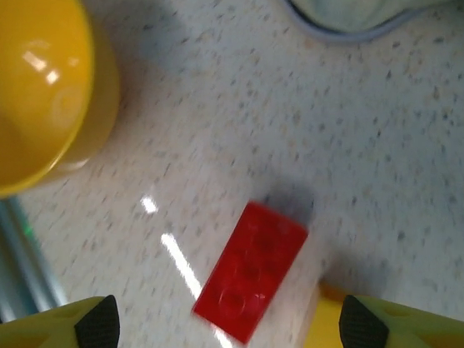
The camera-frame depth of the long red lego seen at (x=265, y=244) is 15.3 cm.
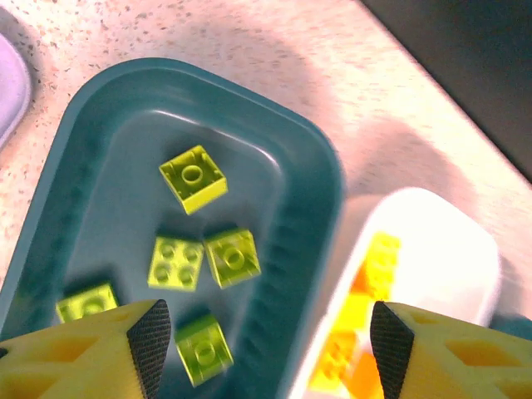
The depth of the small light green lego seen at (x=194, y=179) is 21.4 cm.
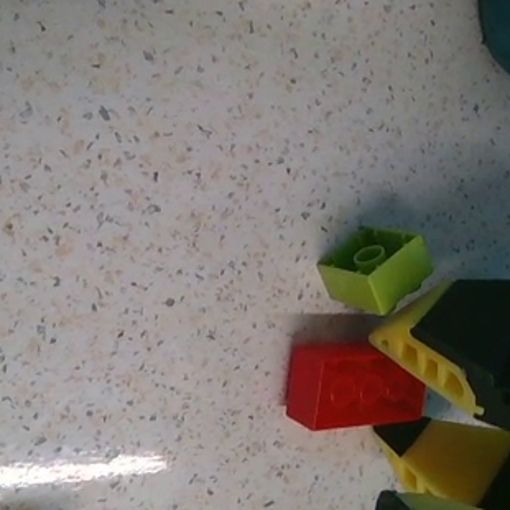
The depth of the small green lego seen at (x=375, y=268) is 25.4 cm.
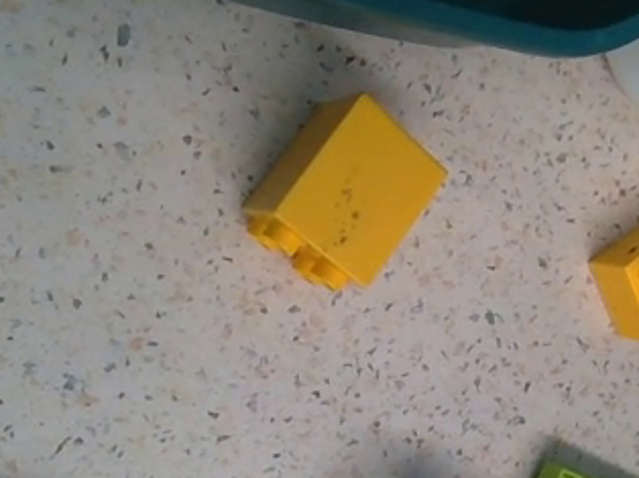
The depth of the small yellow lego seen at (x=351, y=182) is 19.7 cm.
